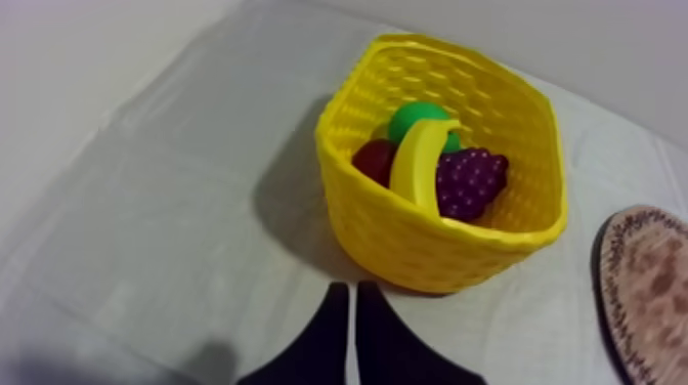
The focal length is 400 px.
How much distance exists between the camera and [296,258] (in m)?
0.31

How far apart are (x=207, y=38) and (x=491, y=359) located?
0.53 metres

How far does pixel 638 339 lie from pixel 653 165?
0.987 ft

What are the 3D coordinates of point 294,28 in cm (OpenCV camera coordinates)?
(-7.2, -24.5, 54.0)

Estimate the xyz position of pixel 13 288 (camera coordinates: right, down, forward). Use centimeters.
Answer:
(-29.4, 8.2, 25.5)

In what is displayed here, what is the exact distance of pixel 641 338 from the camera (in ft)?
0.86

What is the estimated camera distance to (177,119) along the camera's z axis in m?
0.40

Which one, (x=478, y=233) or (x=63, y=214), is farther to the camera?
(x=63, y=214)

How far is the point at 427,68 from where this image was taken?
1.199 feet

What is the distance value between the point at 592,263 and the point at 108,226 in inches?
17.87

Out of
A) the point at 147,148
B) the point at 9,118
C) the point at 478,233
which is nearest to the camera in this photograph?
the point at 478,233

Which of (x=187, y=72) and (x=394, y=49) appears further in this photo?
(x=187, y=72)

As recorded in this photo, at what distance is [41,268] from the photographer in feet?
0.89

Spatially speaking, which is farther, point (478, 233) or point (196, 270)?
point (196, 270)

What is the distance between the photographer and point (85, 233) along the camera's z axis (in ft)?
0.99

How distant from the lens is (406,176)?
283 mm

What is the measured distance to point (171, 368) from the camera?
23.8cm

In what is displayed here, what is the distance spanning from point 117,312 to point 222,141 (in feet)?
0.65

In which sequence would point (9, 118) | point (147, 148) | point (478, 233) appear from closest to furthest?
point (478, 233)
point (9, 118)
point (147, 148)

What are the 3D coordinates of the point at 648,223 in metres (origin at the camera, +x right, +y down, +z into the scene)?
(0.345, 0.032, 0.350)

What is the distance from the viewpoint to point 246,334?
0.26 meters

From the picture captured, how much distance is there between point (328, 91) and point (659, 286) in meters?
0.43

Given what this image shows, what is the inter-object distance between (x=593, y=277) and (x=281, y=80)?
0.40 meters
